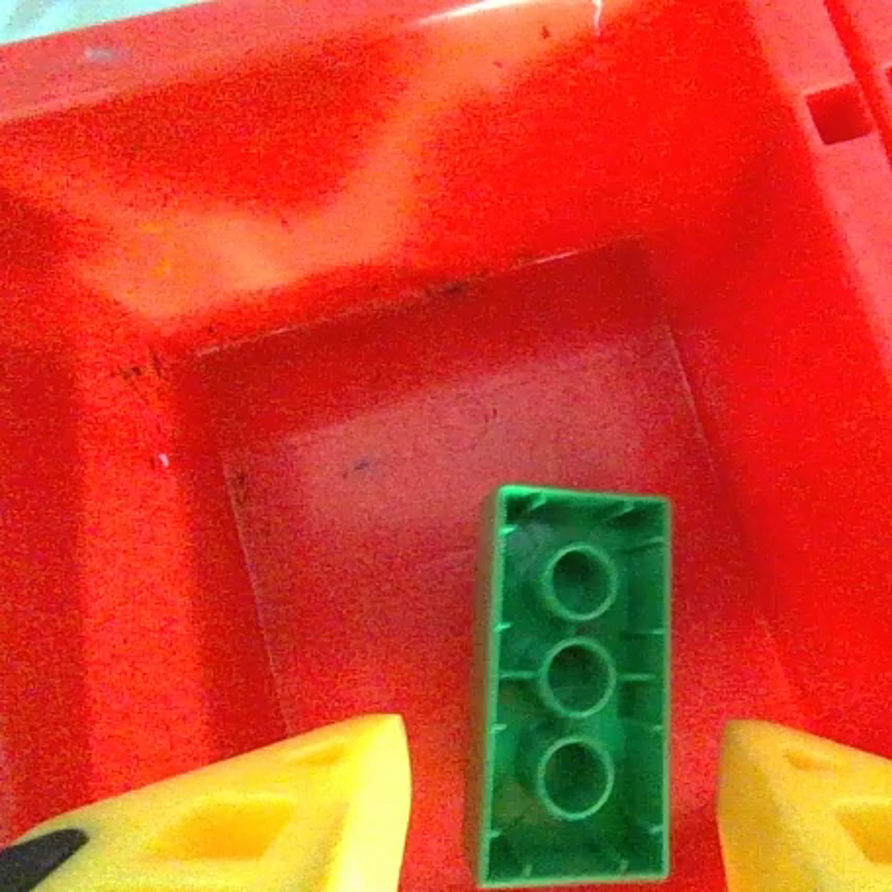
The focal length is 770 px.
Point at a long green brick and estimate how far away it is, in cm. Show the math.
Pixel: (572, 644)
Endpoints: (566, 882), (571, 491)
Size in pixels = √((571 − 566)² + (882 − 491)²) = 391 px
True size ≈ 6.3 cm
Distance = focal length × true size ÷ size in pixels = 770 × 6.3 ÷ 391 = 12.4 cm
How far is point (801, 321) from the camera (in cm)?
10.5
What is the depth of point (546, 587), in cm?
13.0
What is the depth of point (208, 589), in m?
0.135
